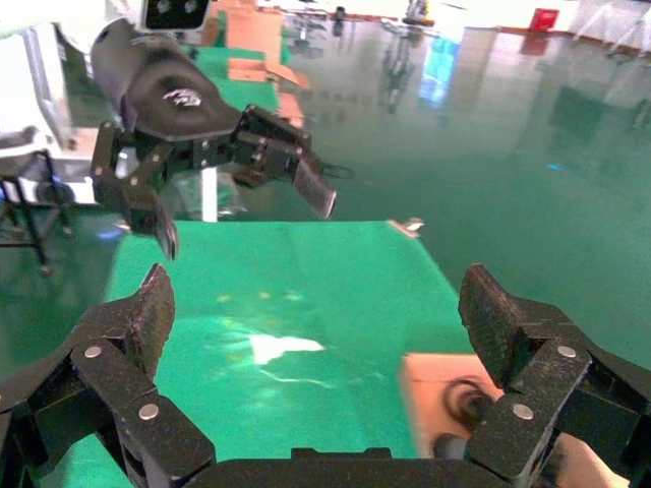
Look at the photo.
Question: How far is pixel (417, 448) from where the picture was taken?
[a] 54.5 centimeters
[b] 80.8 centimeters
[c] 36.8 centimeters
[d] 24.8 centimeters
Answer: a

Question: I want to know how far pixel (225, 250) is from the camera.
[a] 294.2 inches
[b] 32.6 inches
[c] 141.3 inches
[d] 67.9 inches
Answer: b

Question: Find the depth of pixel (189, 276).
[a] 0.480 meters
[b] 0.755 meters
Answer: b

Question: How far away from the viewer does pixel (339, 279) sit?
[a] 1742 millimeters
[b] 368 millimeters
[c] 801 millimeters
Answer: c

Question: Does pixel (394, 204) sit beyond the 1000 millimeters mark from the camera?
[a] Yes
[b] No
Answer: a

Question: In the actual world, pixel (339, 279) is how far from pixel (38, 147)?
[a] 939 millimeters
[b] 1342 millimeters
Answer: b

